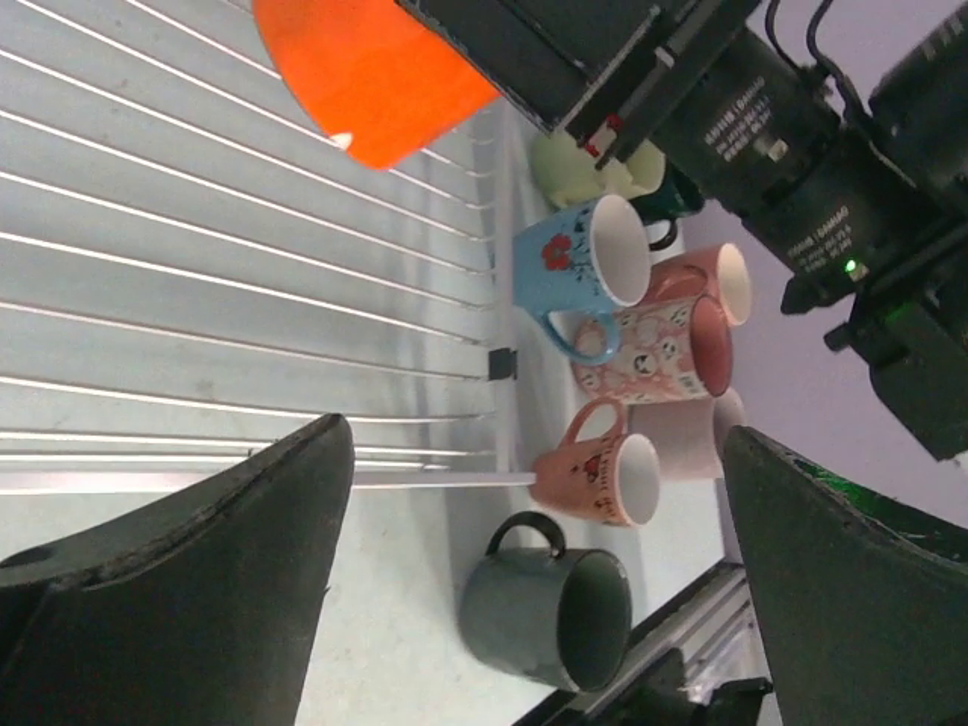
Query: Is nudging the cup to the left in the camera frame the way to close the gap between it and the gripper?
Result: yes
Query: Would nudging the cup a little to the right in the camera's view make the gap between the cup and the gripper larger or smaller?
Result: larger
